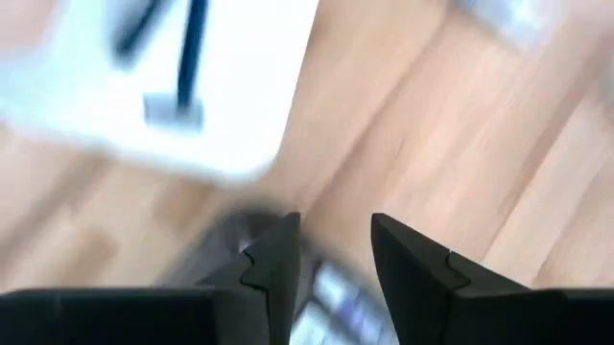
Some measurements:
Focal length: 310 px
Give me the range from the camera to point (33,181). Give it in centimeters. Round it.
20 cm
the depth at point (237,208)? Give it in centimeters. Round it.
22 cm
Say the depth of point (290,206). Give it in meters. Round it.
0.22 m
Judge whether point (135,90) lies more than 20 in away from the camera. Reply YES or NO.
NO
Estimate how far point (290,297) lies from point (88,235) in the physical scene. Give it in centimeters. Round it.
19 cm
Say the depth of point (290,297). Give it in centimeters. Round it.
9 cm
